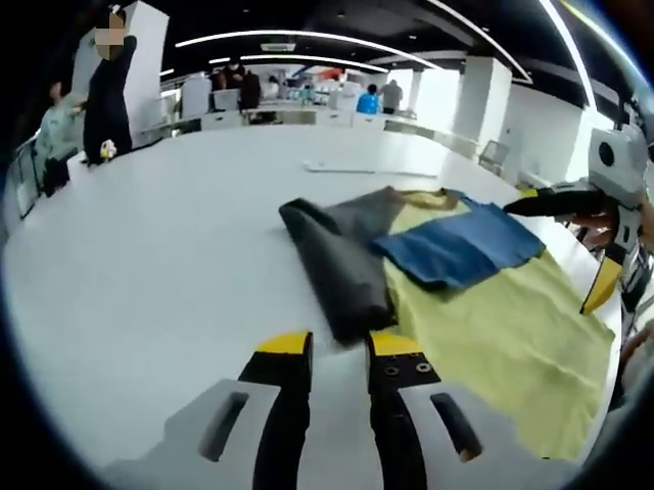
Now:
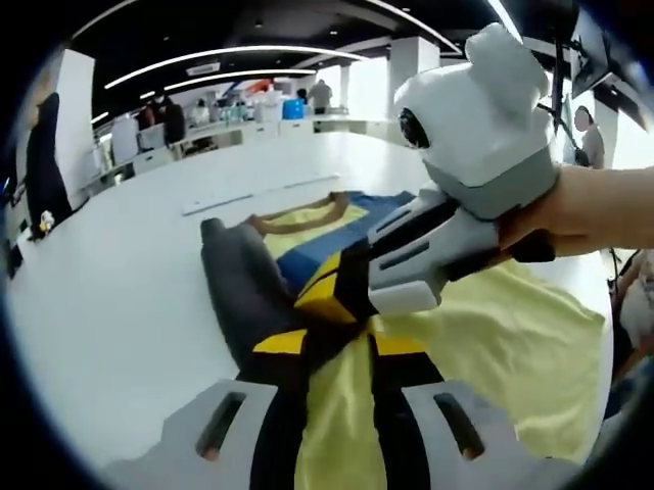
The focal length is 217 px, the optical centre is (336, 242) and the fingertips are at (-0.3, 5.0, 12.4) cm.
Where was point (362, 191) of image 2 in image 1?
[463, 193]
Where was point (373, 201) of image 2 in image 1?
[472, 203]
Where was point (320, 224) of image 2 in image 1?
[441, 208]
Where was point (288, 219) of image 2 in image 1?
[419, 198]
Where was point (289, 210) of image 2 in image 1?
[416, 191]
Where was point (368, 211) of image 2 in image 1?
[470, 210]
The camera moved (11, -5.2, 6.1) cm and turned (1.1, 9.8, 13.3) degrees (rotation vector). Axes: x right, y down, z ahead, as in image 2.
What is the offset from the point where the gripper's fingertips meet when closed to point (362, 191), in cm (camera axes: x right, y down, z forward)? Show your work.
Match in image 1: (463, 193)
Lens distortion: too large to triangulate
Estimated depth ≈ 32.5 cm
Right of the camera ≈ 3.9 cm
Down from the camera ≈ -7.8 cm
Offset = (right, down, depth) - fingertips = (3.9, -7.8, 32.5) - (-0.3, 5.0, 12.4) = (4.2, -12.8, 20.1) cm
If I closed now, would that point be between the fingertips? no
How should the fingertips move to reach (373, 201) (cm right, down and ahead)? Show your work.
Match in image 1: (472, 203)
Lens distortion: too large to triangulate
Estimated depth ≈ 30.3 cm
Right of the camera ≈ 5.3 cm
Down from the camera ≈ -5.8 cm
Offset = (right, down, depth) - fingertips = (5.3, -5.8, 30.3) - (-0.3, 5.0, 12.4) = (5.6, -10.8, 17.9) cm
If I closed now, would that point be between the fingertips? no
